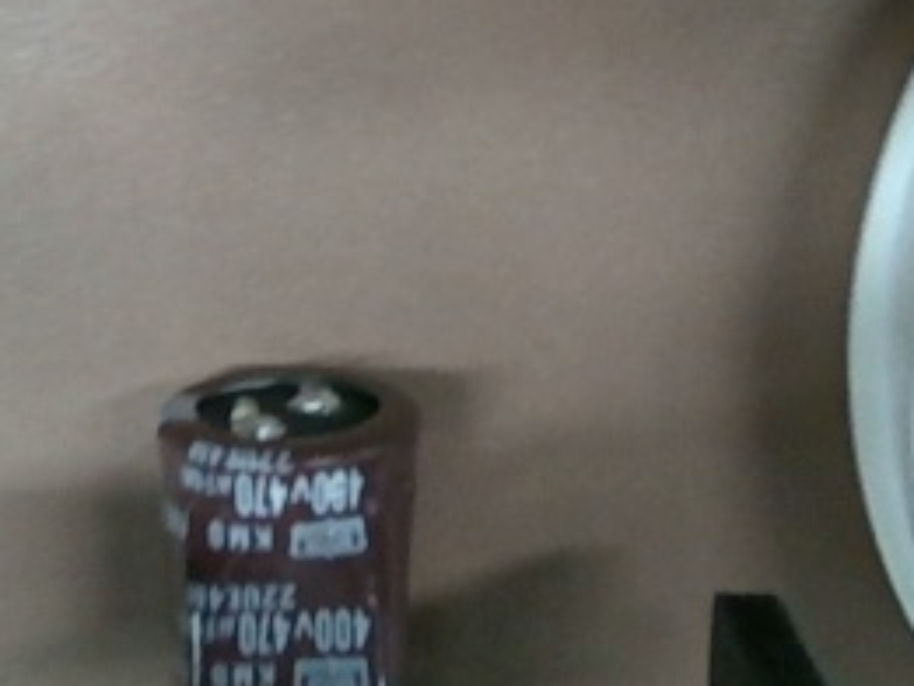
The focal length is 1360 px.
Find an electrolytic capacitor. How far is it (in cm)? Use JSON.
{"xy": [285, 666], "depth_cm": 14.7}
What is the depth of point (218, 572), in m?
0.145
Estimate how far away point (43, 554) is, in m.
0.175
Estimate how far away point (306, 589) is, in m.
0.146
